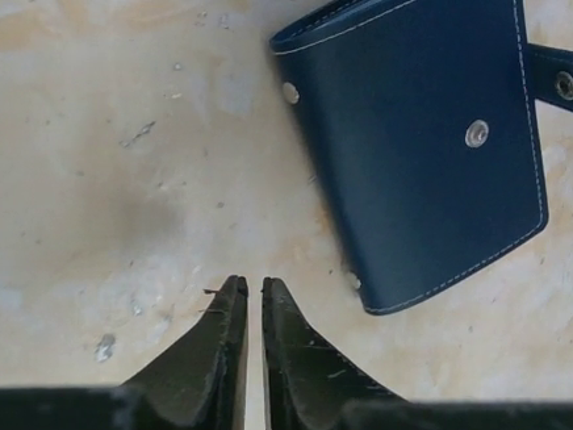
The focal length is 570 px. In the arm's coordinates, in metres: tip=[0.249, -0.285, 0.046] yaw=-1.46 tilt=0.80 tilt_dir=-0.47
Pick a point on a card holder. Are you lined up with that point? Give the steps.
Card holder: at (417, 74)
Spot straight below the gripper: (201, 258)
Offset right in the image ≈ 0.059 m
Offset up in the image ≈ 0.056 m
Image right, in the arm's axes = (cos(yaw), sin(yaw)) = (cos(-1.46), sin(-1.46)) = (0.111, -0.994)
Image up, in the arm's axes = (-sin(yaw), cos(yaw)) = (0.994, 0.111)
Move = offset right · image right + offset up · image up = 0.059 · (0.111, -0.994) + 0.056 · (0.994, 0.111) = (0.062, -0.052) m
Target = tip + move = (0.249, -0.285) + (0.062, -0.052) = (0.311, -0.337) m
Distance to move = √(0.062² + (-0.052)²) = 0.081 m
Lined up (within 0.02 m)? 0.081 ≥ 0.02, so no
